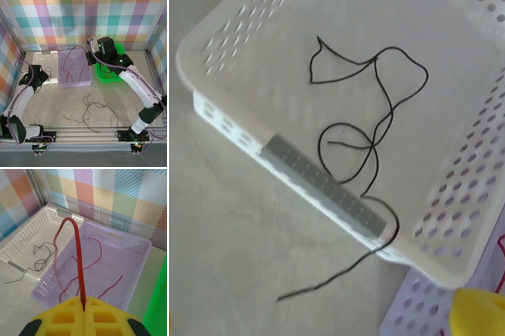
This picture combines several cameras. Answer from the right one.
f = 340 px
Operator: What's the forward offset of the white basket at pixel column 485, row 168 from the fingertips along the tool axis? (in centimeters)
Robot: 16cm
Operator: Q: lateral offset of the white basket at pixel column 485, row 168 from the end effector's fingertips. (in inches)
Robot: 5in to the right
